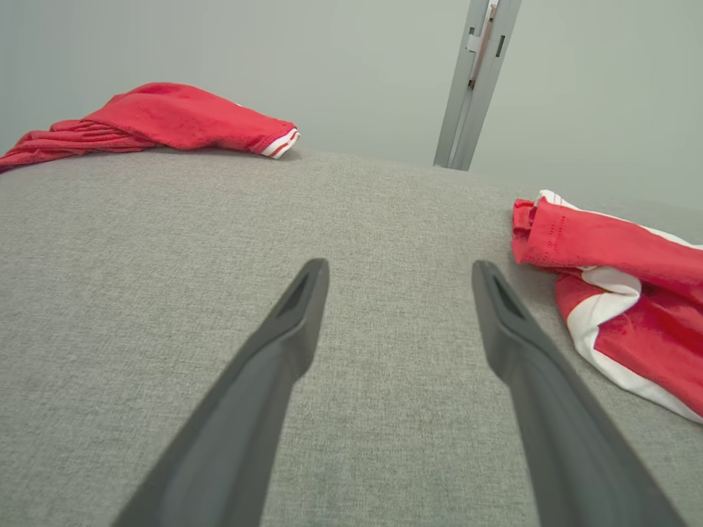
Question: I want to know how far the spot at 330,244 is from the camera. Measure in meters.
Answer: 0.275 meters or so.

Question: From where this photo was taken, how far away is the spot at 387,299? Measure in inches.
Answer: Estimated at 9.3 inches.

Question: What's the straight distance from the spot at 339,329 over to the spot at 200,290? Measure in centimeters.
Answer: 9.0 centimeters or so.

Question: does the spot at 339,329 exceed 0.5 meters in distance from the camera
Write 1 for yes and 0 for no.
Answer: 0

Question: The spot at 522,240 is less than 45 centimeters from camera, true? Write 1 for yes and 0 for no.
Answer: 1

